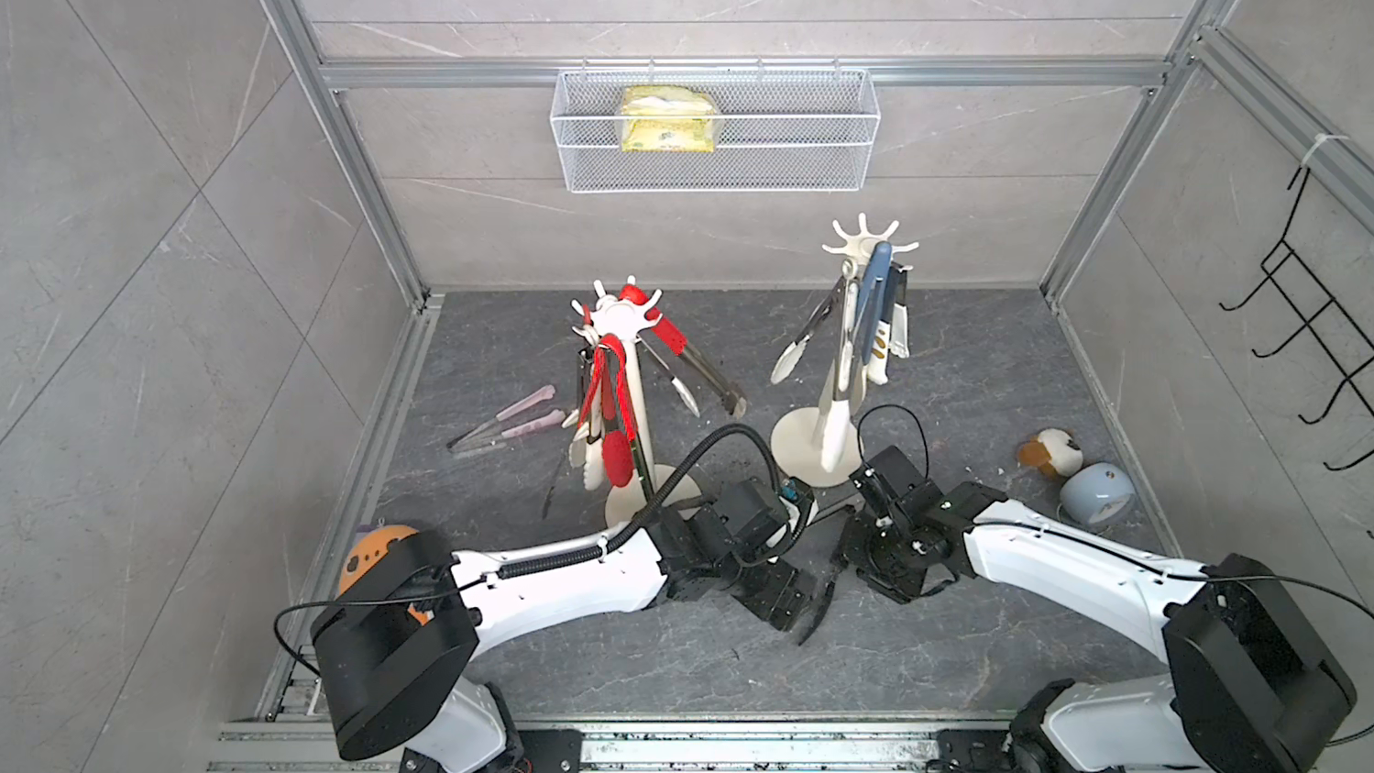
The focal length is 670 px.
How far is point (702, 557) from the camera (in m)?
0.604
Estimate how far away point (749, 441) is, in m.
0.706
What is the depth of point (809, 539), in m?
0.928
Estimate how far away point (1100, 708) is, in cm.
57.7
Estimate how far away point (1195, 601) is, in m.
0.460
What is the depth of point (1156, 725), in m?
0.506
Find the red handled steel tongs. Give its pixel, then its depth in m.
(728, 396), 0.853 m
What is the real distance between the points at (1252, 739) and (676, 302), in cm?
94.9
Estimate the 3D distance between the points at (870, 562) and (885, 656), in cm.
15.0
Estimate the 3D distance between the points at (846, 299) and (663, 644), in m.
0.489
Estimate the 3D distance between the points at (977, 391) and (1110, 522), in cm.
26.7
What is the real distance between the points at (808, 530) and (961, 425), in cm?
31.9
